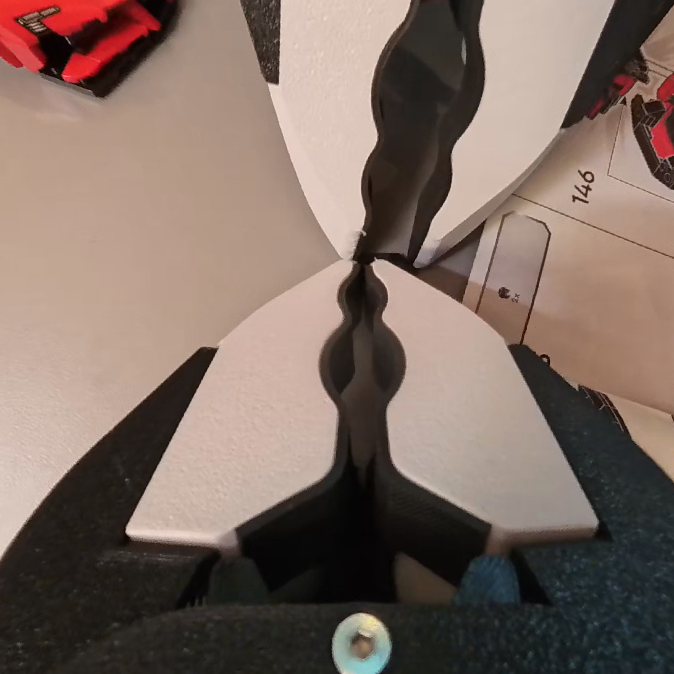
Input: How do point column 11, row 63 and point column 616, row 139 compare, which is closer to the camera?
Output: Point column 11, row 63.
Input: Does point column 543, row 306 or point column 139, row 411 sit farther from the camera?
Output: Point column 543, row 306.
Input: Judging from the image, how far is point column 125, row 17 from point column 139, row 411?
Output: 123mm.
